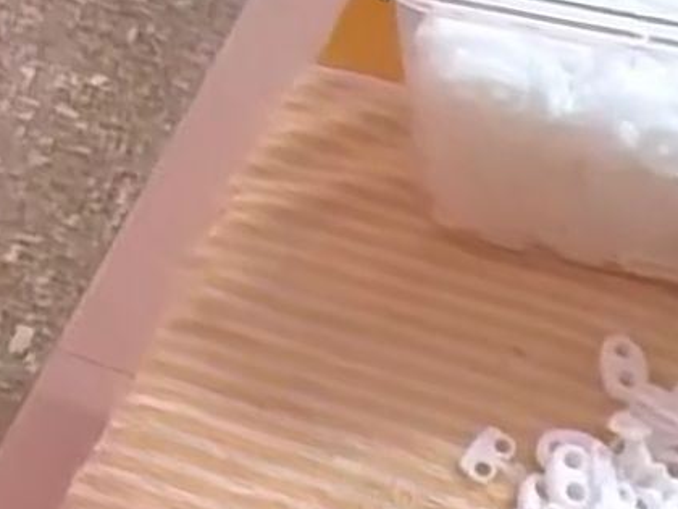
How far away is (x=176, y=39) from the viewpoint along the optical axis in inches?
45.47

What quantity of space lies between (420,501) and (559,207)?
4.01 inches

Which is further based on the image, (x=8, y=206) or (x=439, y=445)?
(x=8, y=206)

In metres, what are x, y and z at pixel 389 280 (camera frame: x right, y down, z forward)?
(0.017, 0.009, 0.388)

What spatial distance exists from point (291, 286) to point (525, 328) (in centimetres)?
8.0

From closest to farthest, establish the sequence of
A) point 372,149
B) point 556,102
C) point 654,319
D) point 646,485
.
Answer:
1. point 556,102
2. point 646,485
3. point 654,319
4. point 372,149

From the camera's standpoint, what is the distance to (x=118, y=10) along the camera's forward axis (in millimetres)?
1165

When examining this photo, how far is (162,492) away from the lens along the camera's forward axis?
14.08 inches

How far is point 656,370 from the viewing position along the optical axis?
378 mm

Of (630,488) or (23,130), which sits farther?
(23,130)

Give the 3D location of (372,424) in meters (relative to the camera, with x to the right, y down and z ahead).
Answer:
(0.011, 0.054, 0.369)

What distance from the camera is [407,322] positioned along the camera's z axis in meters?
0.385

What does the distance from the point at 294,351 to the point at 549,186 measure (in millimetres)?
99

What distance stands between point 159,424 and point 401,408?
78 millimetres

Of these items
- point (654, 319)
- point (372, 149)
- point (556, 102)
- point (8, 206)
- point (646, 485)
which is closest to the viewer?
point (556, 102)

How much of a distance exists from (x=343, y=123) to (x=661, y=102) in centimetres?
13.9

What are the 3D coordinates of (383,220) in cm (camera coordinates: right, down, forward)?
(1.5, -1.1, 39.1)

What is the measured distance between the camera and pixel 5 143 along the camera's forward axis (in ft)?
3.483

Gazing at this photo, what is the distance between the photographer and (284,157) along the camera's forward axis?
16.56 inches

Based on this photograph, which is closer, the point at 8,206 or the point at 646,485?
the point at 646,485

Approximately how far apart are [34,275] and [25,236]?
41mm

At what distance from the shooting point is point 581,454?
352mm

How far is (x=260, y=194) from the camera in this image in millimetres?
414
